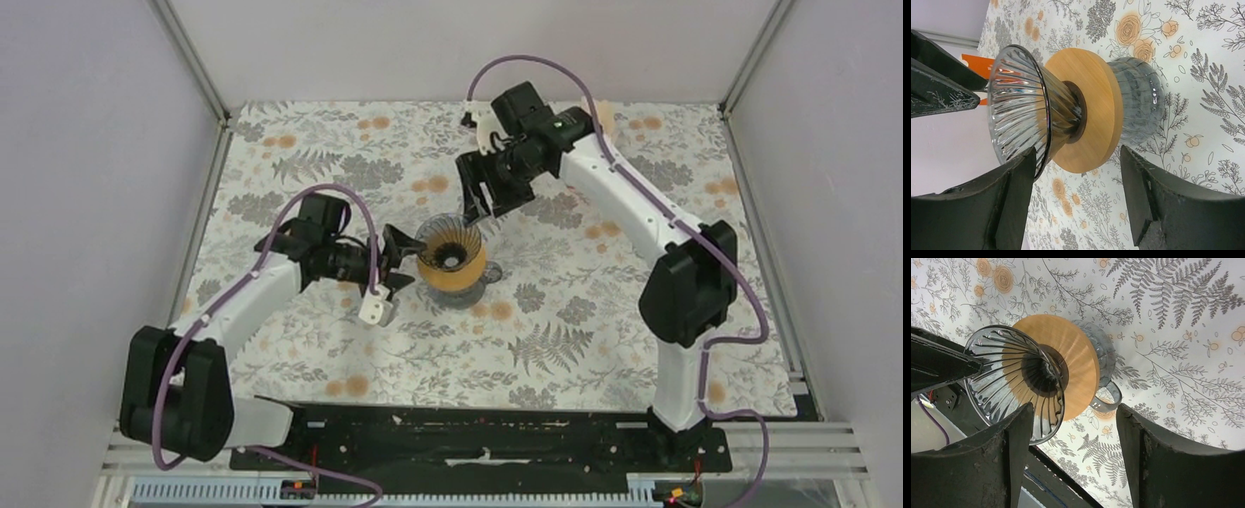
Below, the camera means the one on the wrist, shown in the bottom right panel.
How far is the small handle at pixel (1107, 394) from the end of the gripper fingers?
18.3 cm
